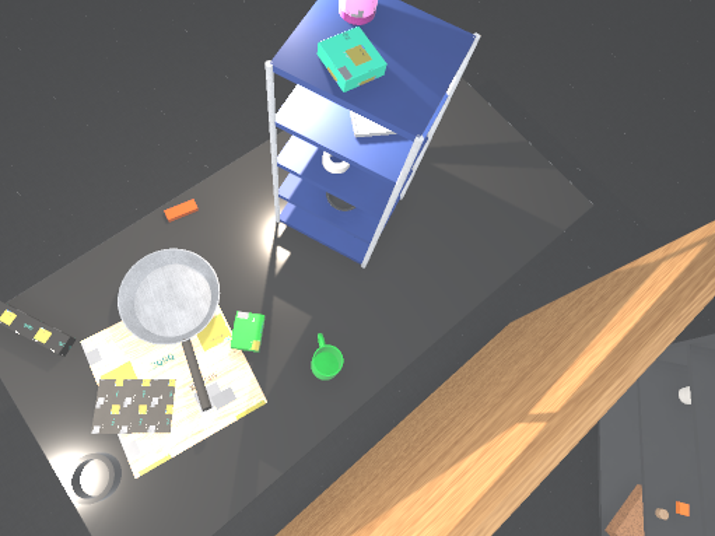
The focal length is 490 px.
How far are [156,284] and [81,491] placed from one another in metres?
0.473

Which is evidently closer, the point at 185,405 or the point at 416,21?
the point at 416,21

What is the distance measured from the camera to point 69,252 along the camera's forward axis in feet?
7.036

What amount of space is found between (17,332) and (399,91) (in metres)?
1.010

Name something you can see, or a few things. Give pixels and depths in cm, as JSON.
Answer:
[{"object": "mug", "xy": [326, 360], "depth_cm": 121.0}, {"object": "book", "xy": [133, 406], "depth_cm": 111.2}, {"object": "box", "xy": [351, 59], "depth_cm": 73.1}]

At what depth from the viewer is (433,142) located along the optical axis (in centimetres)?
145.3

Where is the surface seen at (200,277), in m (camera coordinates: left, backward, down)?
(0.399, -1.231, 0.024)

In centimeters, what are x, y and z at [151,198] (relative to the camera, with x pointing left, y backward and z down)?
(98.1, -227.6, -33.4)

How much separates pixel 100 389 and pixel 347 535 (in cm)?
65.7

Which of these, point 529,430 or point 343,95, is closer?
point 343,95

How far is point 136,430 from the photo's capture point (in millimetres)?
1098

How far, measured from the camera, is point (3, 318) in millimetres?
1107

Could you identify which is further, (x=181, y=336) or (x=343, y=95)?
(x=181, y=336)

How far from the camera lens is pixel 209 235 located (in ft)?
4.177

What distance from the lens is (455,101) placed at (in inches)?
59.48

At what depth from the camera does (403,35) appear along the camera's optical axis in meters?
0.792

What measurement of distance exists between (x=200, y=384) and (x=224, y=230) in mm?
406

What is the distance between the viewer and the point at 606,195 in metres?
2.604
